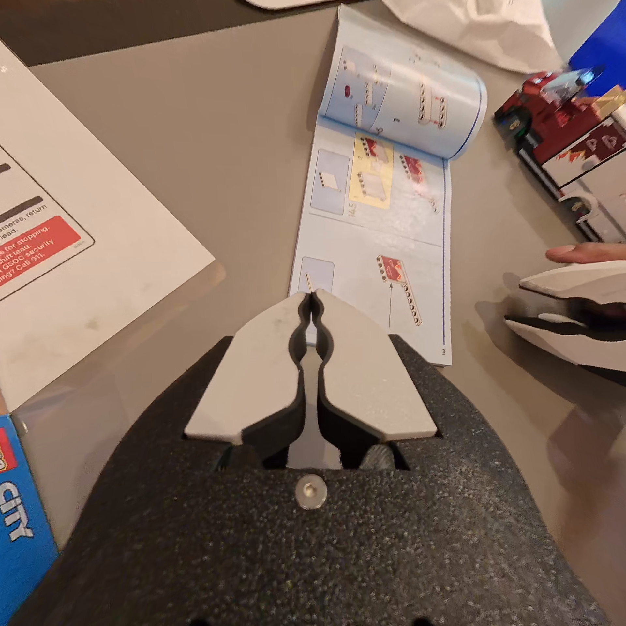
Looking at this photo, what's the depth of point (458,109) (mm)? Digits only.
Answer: 205
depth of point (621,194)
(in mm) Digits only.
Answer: 238
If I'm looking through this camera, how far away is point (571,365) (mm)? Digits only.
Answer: 230
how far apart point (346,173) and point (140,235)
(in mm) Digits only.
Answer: 158
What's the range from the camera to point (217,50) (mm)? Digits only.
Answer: 214
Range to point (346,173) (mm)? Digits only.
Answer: 213
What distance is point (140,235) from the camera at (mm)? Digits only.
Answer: 168
